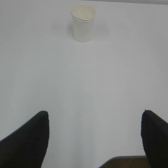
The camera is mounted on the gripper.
does the gripper need to shift left to line up with the paper cup at pixel x=83, y=23
[A] No
[B] Yes
=> B
would 63 centimetres of forward travel leave the gripper short of the paper cup at pixel x=83, y=23
[A] No
[B] Yes
=> A
